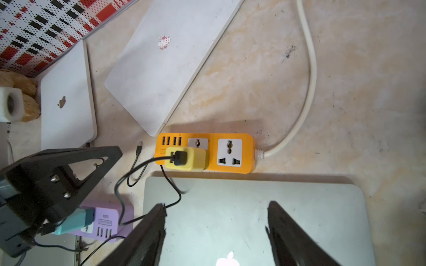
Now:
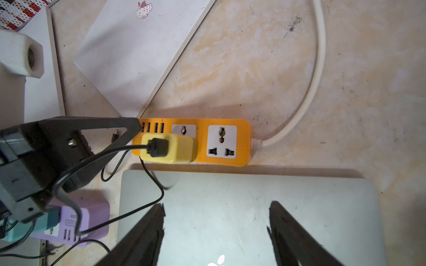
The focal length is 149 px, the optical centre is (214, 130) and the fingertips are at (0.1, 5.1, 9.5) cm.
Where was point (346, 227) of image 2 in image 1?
[338, 227]
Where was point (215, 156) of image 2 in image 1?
[224, 164]
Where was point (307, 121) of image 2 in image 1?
[303, 134]
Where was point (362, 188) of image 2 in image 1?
[351, 193]
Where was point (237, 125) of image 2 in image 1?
[242, 138]
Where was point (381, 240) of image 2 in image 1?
[369, 239]
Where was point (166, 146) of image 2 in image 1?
[186, 157]
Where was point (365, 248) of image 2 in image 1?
[355, 245]
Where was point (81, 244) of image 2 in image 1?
[111, 240]
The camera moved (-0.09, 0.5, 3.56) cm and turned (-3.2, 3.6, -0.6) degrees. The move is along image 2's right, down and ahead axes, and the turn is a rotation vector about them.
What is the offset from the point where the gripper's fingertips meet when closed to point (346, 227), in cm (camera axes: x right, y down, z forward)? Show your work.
Same point in image 1: (338, 227)
Lens distortion: small
With the camera's turn undone = (338, 227) rotated by (3.2, -3.6, 0.6) degrees = (318, 213)
Parallax in x = 318 - 346 = -28 px
Pixels from centre = 318 - 214 = 104 px
Depth = (focal length × move right - pixels from centre × move ahead) / parallax = (149 × (-0.09) - 104 × 3.56) / (-28) = (-13.41 - 370.24) / (-28) = -383.65 / (-28) = 13.7 cm
Right of the camera ≈ 12.2 cm
Down from the camera ≈ 8.4 cm
From the fingertips = (right, down, depth) - fingertips = (12.2, 8.4, 13.7) - (0.1, 5.1, 9.5) = (12.1, 3.3, 4.2) cm
If I closed now, would that point be between the fingertips? no
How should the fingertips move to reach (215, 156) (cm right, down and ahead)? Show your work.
Same point in image 1: (224, 164)
Lens distortion: small
With the camera's turn undone = (224, 164) rotated by (3.2, -3.6, 0.6) degrees = (214, 155)
Parallax in x = 214 - 215 = -1 px, too small to triangulate
Depth ≈ 16.8 cm
Right of the camera ≈ 0.2 cm
Down from the camera ≈ 2.7 cm
From the fingertips = (right, down, depth) - fingertips = (0.2, 2.7, 16.8) - (0.1, 5.1, 9.5) = (0.1, -2.4, 7.3) cm
If I closed now, would that point be between the fingertips? no
